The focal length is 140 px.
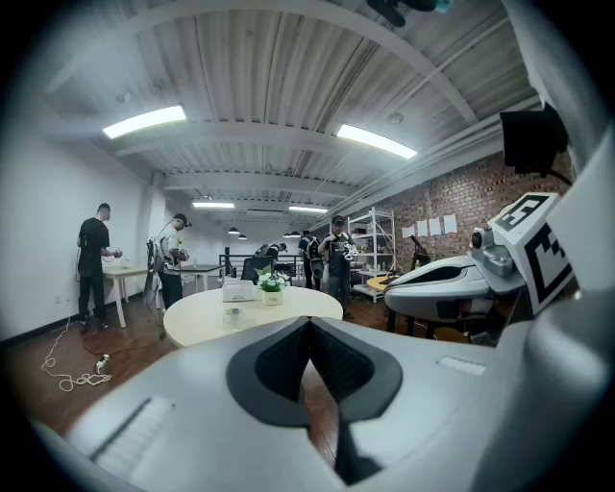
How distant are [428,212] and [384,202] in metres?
1.158

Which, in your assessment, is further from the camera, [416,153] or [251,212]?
[251,212]

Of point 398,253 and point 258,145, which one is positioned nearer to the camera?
point 258,145

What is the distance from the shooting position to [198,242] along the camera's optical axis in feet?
13.863

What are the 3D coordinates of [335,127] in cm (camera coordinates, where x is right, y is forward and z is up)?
(44.9, 183.1, 179.7)

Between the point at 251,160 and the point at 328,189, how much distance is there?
2021mm

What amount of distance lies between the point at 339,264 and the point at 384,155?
2133 mm

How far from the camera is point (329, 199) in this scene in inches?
180.10

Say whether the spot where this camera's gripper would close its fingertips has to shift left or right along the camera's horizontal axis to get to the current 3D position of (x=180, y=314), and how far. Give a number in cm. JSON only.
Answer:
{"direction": "left", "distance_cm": 60.3}

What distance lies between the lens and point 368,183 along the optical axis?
3.580m

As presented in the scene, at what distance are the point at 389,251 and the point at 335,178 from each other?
2202mm

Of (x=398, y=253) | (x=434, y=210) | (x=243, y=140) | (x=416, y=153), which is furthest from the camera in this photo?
(x=398, y=253)

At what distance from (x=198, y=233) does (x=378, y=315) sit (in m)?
5.531

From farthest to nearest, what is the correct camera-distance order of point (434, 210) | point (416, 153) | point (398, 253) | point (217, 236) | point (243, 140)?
point (217, 236)
point (398, 253)
point (434, 210)
point (243, 140)
point (416, 153)

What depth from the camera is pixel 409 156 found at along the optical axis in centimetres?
156.3

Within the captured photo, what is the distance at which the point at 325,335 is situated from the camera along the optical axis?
0.084m

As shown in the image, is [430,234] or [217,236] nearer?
[430,234]

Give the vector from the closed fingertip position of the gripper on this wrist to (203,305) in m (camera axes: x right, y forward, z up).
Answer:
(-0.588, 0.570, -0.287)

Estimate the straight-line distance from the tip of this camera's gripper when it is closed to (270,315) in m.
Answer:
0.626

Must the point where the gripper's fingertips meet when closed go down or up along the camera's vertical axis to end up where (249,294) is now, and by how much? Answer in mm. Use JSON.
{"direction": "down", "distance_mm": 253}

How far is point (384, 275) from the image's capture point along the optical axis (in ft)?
9.178

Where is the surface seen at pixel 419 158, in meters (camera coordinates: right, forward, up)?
(1.881, 1.833, 1.448)

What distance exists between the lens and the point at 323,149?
80.20 inches

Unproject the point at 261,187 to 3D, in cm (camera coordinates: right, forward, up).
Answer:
(-108.2, 330.6, 138.8)

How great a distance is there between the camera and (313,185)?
3.592 meters

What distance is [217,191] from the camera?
12.838 feet

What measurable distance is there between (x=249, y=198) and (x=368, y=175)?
375.1cm
